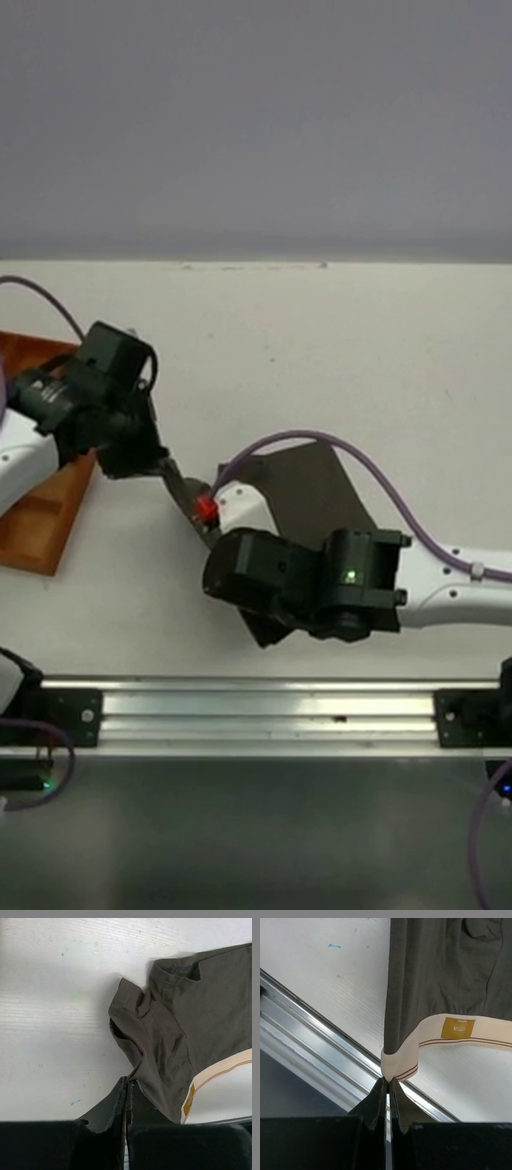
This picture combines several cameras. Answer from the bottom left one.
What's the depth to the waistband near (227,1067), in cm? Return JSON.
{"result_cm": 37.6}

Looking at this photo, what's the depth of pixel (100,959), in cm? Return JSON.
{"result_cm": 24.7}

Which one is deeper in the image, pixel (58,1108) or pixel (27,990)? Return JSON.
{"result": "pixel (58,1108)"}

is pixel (76,1103) behind pixel (102,999) depth-wise
Return JSON.
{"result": true}

